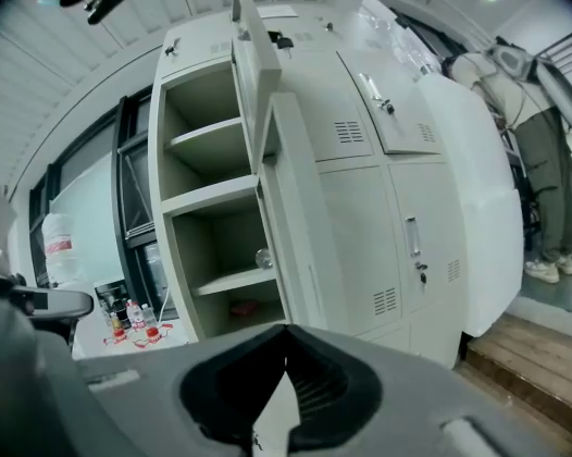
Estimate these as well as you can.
1. i need the depth for the surface at (364, 262)
(in centimetres)
about 37.0 cm
2. Depth to the surface at (176, 224), please. (in centimetres)
about 41.1 cm
3. The surface at (206, 306) — depth? (in centimetres)
about 45.1 cm
4. I want to know how far the surface at (367, 124) is from the surface at (206, 306). (in centimetres)
about 70.9 cm
5. Please tell me the depth of the surface at (191, 115) as seen from the camera. (in centimetres)
about 58.4 cm
6. For this image, determine the depth of the surface at (221, 236). (in centimetres)
about 75.4 cm
7. What depth does the camera see the surface at (174, 151) at? (in centimetres)
about 44.8 cm
8. What is the distance between the surface at (221, 236) and the surface at (174, 151), measured point to point? (in centimetres)
about 42.3 cm
